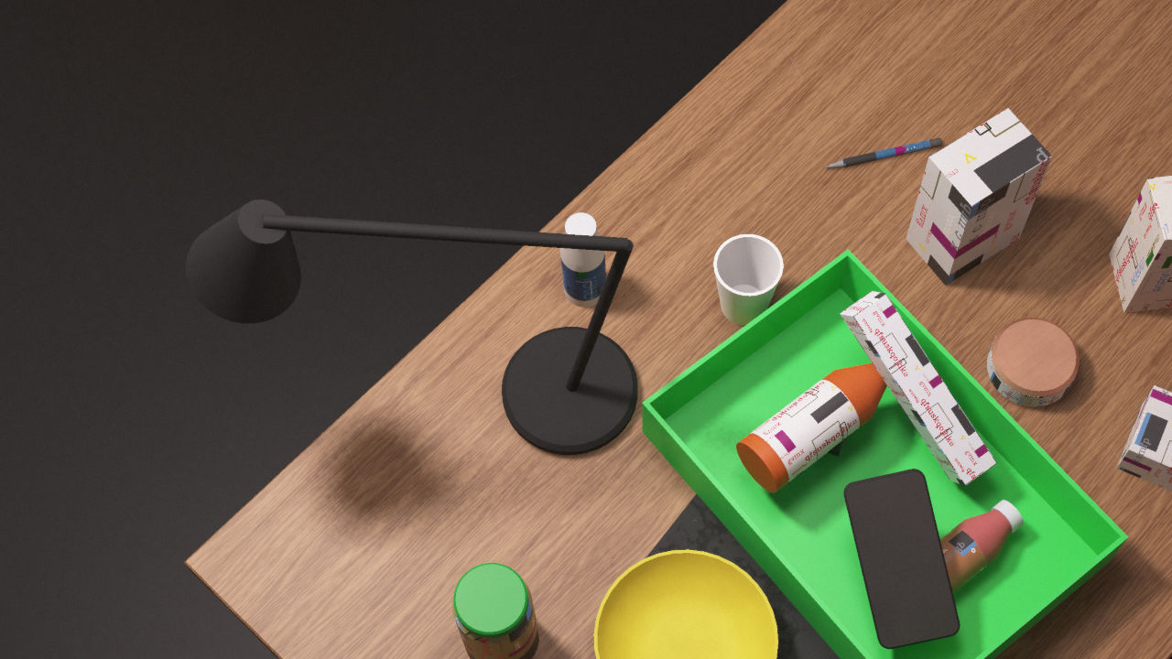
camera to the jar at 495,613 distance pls From where the picture was taken, the jar at 495,613 is about 1.53 m away.
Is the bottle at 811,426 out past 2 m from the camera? No
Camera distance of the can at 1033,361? The can at 1033,361 lies at roughly 1.72 m from the camera.
